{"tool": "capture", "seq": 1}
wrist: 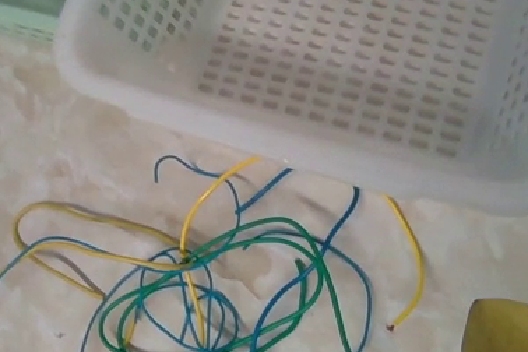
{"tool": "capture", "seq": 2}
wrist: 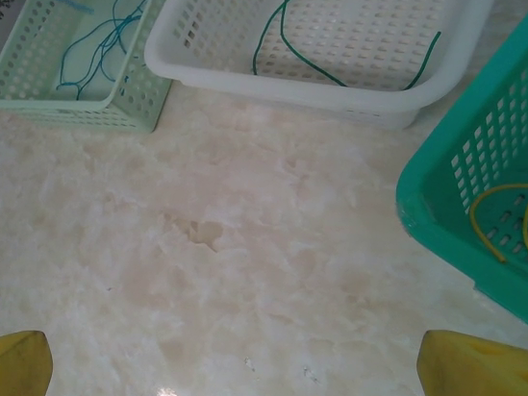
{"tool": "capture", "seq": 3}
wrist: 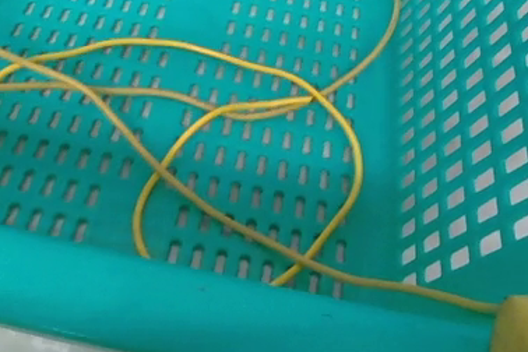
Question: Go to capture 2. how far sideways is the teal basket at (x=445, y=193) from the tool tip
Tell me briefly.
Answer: Roughly 128 mm to the right.

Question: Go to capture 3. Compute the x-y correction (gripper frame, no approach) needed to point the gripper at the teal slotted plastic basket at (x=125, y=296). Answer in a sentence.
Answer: Go 18 mm to the left and 1 mm up.

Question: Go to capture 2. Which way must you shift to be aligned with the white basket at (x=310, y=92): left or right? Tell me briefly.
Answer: Hmm, right.

